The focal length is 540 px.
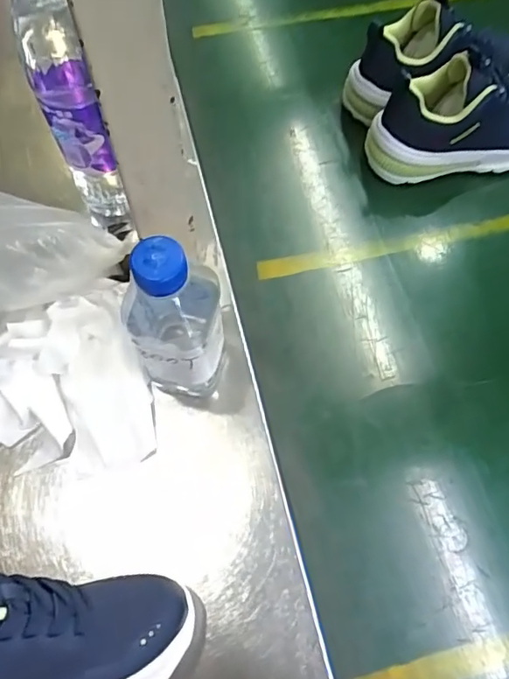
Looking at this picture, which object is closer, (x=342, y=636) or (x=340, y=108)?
(x=342, y=636)

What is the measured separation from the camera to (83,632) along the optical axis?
0.964 feet

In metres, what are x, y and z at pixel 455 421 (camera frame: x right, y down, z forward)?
(0.169, 0.069, 0.453)

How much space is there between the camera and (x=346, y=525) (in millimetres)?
423

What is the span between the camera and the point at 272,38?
2.076 feet

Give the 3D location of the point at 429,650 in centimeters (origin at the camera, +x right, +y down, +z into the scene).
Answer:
(12.6, 22.4, 38.8)

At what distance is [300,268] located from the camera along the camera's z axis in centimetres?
51.7

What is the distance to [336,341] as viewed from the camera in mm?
485

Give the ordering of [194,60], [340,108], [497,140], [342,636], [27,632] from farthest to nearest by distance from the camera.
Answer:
[194,60]
[340,108]
[497,140]
[342,636]
[27,632]

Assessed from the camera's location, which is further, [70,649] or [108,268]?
[108,268]

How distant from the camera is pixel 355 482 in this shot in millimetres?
435

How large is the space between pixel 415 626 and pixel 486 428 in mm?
166

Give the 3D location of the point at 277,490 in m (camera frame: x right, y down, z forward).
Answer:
(0.017, 0.114, 0.406)

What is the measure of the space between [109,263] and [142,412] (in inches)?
4.86

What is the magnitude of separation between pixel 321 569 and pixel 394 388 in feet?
0.524

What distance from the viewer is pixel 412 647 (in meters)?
0.389

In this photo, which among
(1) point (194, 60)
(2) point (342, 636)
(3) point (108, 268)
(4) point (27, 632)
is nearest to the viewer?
(4) point (27, 632)

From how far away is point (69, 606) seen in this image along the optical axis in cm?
29.6

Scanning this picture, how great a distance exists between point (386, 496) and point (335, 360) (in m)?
0.122

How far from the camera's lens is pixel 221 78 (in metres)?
0.637

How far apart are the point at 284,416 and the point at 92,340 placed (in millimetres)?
169

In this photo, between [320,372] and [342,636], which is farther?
[320,372]

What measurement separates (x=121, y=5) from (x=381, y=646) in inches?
16.98
